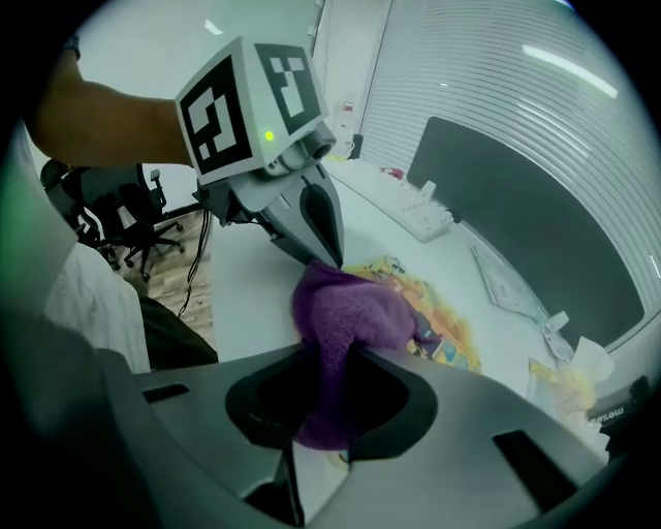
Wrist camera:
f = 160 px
1. Depth reading at the point at (x=270, y=254)? I need it in inches.
7.5 inches
2. From the camera's point of view, how much farther is the point at (x=206, y=280) than the point at (x=359, y=263)? I need it in inches.
29.8 inches
3. How much further from the lens than the point at (x=278, y=306) is the point at (x=358, y=174)? I need it in inches.
9.5 inches
4. Checking: how far is the point at (x=443, y=313) from my camera right now? I need it in inches.
6.7 inches
5. I want to know how far the point at (x=358, y=174) is from the point at (x=270, y=254). I need it in inches.
13.5 inches
6. Is the separation between the point at (x=318, y=143) and the camera under 8 inches? Reply YES or NO.
YES
7. In the actual world, the point at (x=206, y=280) is how far from the point at (x=443, y=313)? I need it in inches.
52.7 inches
